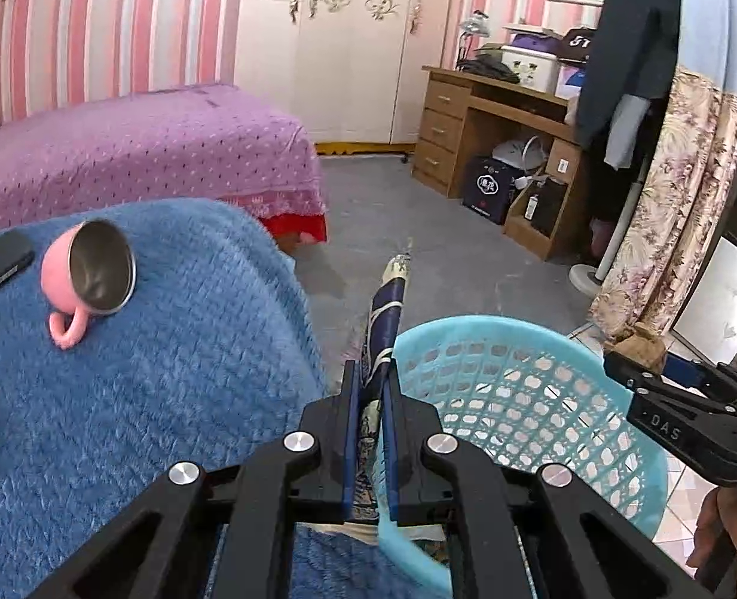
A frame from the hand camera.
How far does the spot at (542,298) lie from the point of view of this shot? (Unit: centimeters) 132 cm.
Which of these two is further from the camera: the spot at (559,127), the spot at (578,376)? The spot at (559,127).
Is the spot at (216,74) at a shallower depth than the spot at (555,278)? Return a boolean. False
Depth-wise, the spot at (502,551) or the spot at (250,105): which comes first? The spot at (502,551).
Can you measure the spot at (555,278) to the spot at (578,376)? (Unit: centimeters) 131 cm.
What's the spatial distance between the spot at (559,127) and the spot at (502,551)? (Unit: centimeters) 168 cm.
